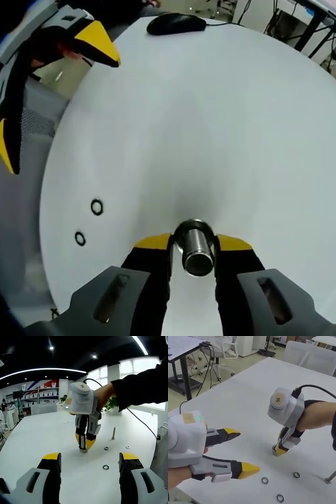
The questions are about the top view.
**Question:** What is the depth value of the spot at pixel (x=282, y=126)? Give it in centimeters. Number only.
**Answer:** 13.8

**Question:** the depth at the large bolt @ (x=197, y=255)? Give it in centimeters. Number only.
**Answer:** 7.2

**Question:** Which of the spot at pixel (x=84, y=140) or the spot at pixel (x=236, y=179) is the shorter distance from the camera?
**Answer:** spot at pixel (x=236, y=179)

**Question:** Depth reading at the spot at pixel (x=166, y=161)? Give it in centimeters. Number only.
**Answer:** 14.8

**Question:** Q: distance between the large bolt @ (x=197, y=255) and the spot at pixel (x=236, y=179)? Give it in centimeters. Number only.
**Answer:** 9.2

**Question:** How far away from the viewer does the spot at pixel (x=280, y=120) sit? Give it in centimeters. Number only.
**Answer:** 14.0

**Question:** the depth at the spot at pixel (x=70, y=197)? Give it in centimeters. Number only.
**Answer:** 15.7

